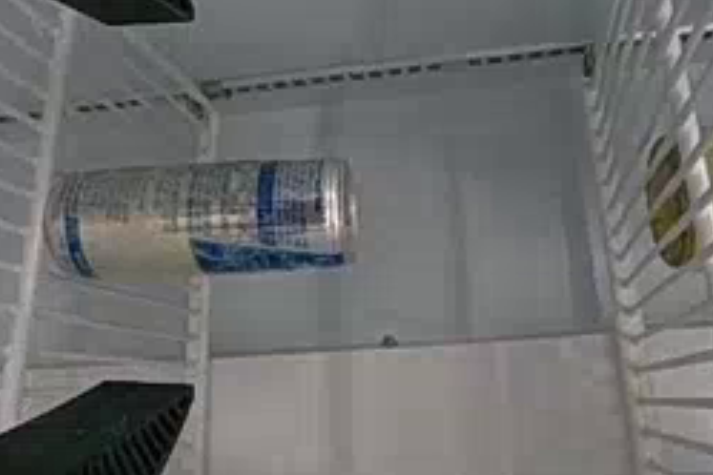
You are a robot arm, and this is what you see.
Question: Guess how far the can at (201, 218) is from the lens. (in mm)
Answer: Approx. 272 mm.

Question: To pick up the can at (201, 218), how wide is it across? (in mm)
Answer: Approx. 49 mm.

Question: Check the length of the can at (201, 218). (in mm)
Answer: Approx. 134 mm.

